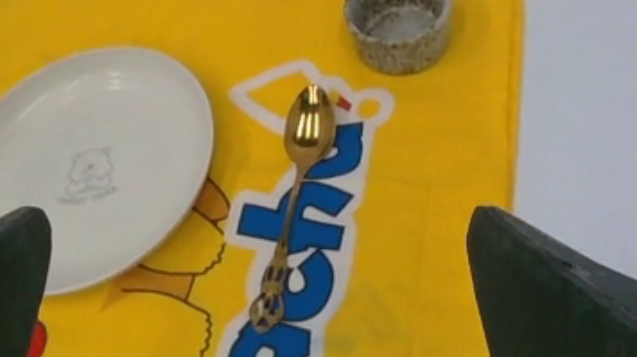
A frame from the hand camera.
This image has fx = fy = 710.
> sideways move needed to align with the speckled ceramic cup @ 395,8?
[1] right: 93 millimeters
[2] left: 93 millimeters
1
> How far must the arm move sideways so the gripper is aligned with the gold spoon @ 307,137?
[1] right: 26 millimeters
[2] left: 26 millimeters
1
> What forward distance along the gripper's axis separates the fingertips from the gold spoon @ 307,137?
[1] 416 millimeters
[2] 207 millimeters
2
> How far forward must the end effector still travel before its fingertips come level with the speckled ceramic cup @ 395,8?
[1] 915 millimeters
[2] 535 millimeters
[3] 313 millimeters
3
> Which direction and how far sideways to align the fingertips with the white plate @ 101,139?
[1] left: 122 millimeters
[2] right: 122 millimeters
1
